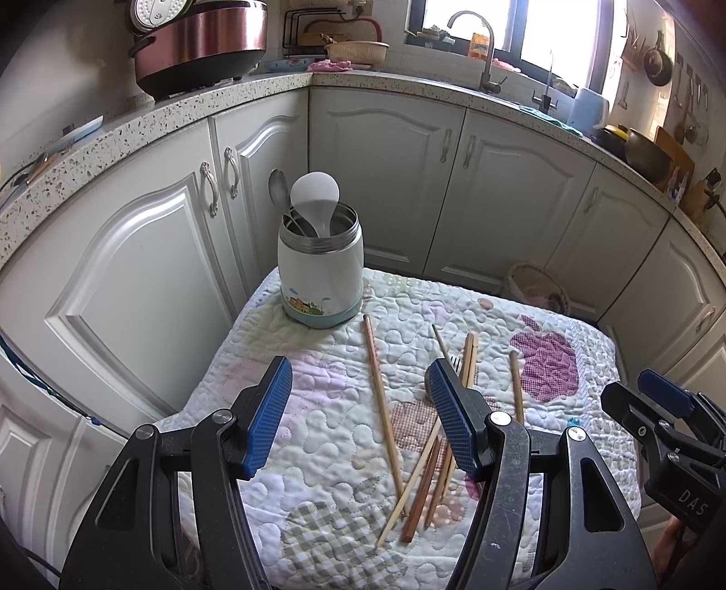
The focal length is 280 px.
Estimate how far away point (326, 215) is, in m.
0.306
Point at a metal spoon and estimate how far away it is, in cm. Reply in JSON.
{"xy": [277, 188], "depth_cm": 26.4}
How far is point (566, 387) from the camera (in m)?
0.294
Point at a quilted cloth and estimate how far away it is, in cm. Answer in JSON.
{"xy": [317, 435], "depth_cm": 25.0}
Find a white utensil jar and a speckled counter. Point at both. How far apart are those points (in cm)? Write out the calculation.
White utensil jar: pixel (320, 277), depth: about 28.5 cm
Speckled counter: pixel (181, 109), depth: about 26.3 cm
Difference in the image plane: about 31.6 cm
Depth difference = 28.5 - 26.3 = 2.2 cm
Total distance = sqrt(difference in the image plane^2 + depth difference^2) = sqrt(31.6^2 + 2.2^2) = 31.7 cm
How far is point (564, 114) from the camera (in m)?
0.774
